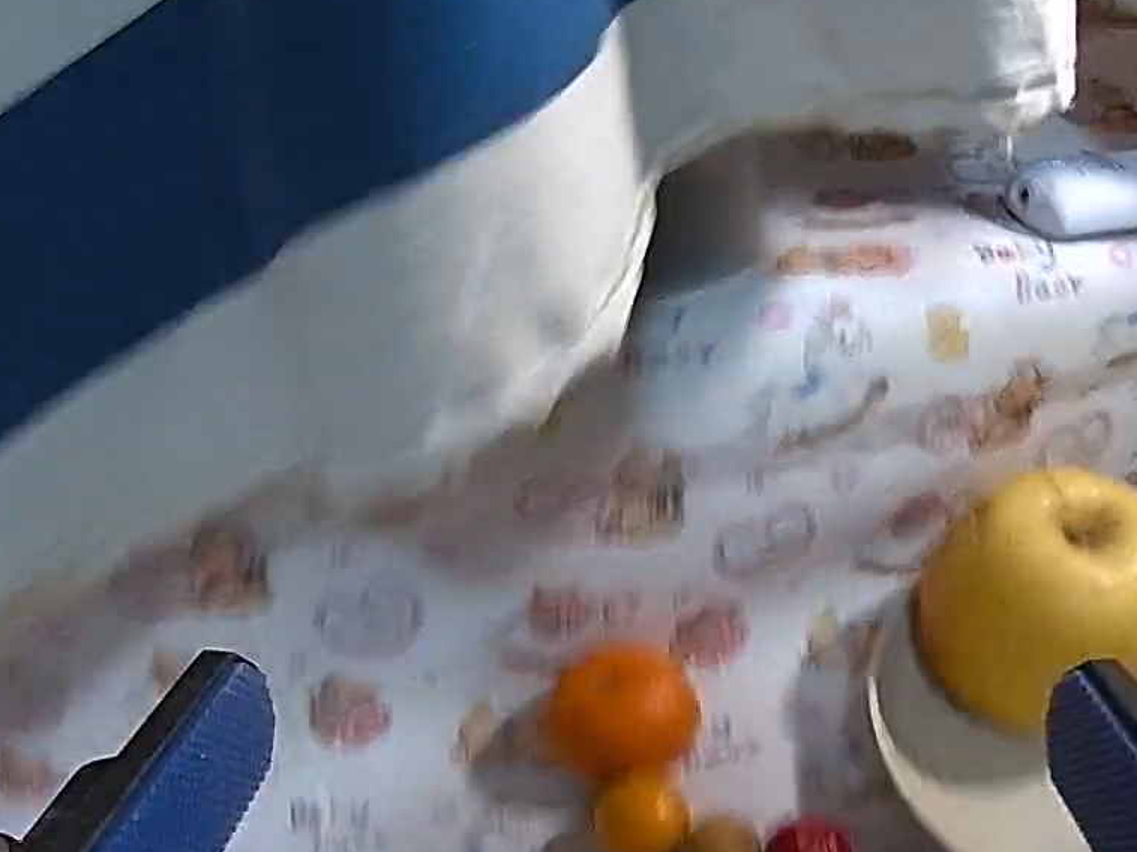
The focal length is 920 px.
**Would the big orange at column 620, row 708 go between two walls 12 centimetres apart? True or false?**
True

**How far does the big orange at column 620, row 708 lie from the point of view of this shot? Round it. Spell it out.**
Twenty-eight centimetres

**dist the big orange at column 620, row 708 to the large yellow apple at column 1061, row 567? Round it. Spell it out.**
Fourteen centimetres

